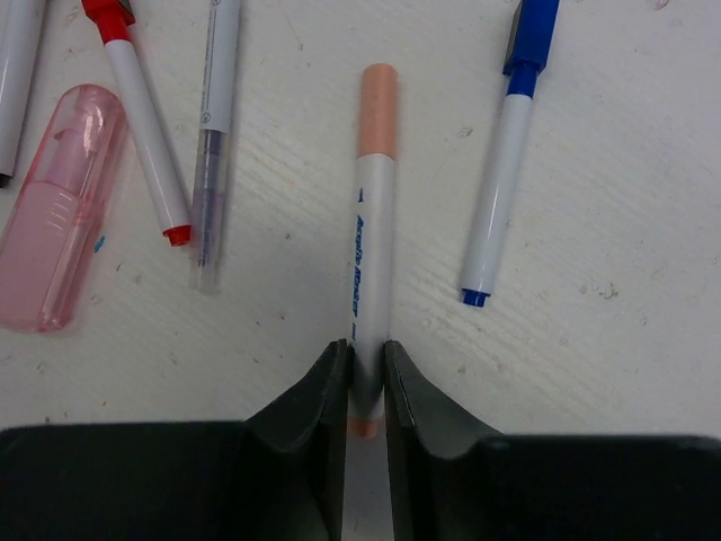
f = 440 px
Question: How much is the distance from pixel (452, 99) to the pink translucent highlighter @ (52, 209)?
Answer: about 139 millimetres

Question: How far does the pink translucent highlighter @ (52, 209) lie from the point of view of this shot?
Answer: about 144 millimetres

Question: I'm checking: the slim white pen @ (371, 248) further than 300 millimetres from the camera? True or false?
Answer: false

